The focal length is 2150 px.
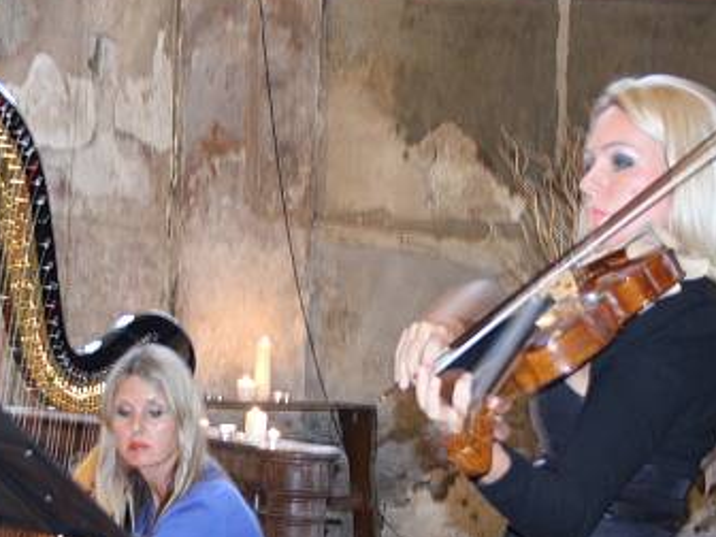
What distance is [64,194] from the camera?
9.84 metres

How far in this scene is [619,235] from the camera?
2627mm

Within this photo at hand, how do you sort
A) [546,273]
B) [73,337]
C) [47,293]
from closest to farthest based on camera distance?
[546,273], [47,293], [73,337]

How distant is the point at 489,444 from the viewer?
2.41 meters

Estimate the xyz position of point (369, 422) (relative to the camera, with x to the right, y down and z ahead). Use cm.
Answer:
(6, 72, 1011)

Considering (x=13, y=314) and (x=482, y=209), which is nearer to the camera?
(x=13, y=314)

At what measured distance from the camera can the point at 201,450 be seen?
14.3ft

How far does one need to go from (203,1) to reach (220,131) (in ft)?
2.03

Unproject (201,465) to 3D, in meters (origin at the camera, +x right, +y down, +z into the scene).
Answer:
(-0.32, 0.40, 4.36)

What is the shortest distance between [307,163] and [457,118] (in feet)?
2.63

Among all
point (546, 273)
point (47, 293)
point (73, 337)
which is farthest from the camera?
point (73, 337)

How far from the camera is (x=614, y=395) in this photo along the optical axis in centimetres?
258

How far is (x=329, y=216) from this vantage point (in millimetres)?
10463

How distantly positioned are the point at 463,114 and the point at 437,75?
225mm

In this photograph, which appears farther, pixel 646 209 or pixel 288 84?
pixel 288 84

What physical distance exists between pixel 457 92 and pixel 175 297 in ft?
5.63

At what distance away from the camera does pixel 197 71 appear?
10191mm

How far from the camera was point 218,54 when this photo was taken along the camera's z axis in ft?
33.5

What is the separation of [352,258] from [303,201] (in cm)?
38

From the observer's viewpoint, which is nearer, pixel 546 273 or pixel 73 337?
pixel 546 273

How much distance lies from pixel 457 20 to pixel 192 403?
6451mm

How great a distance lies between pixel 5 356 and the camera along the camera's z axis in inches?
174

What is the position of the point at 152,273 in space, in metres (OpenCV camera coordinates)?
(-0.97, 0.02, 10.18)
